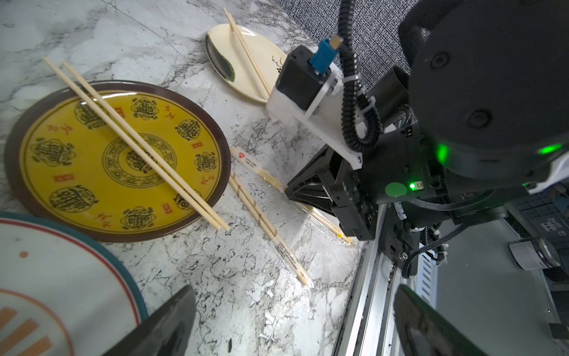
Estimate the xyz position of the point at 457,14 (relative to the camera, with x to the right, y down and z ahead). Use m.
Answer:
(0.057, -0.054, 0.068)

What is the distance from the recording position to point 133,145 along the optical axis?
16.8cm

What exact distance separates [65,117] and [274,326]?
23.8 centimetres

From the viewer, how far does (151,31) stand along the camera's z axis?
0.245 meters

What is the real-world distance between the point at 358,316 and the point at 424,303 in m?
0.185

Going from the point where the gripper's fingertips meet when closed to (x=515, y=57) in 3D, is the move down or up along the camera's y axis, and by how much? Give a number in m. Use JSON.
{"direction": "up", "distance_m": 0.086}

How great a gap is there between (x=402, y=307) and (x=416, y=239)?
296mm

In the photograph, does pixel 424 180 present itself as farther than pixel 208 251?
No

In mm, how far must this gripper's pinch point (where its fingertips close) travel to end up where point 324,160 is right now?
95

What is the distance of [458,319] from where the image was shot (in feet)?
1.005

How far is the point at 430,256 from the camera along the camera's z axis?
338 mm

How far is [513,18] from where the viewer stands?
0.060 m

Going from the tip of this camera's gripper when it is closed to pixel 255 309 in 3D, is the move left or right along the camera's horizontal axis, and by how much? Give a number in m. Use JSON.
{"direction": "left", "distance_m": 0.032}

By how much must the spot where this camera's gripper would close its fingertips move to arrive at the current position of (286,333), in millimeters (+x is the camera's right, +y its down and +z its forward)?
(-4, 79, 85)

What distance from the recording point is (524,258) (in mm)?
479

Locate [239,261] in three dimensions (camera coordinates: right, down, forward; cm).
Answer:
(-4.9, 7.0, 18.6)

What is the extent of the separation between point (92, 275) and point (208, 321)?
8.3 cm

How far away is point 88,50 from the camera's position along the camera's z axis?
7.76 inches

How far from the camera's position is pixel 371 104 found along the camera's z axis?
143 millimetres

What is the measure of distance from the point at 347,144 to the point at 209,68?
0.228 m

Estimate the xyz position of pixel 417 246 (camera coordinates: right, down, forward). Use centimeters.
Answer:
(19.7, 9.5, 31.1)

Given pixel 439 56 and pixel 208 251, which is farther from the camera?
pixel 208 251

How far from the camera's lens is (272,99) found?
0.484 feet

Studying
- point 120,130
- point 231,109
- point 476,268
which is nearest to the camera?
point 120,130

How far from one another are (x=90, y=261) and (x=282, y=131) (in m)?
0.228

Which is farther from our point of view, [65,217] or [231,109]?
[231,109]

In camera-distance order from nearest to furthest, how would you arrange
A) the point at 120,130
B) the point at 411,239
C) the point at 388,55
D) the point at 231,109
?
the point at 120,130 < the point at 231,109 < the point at 411,239 < the point at 388,55
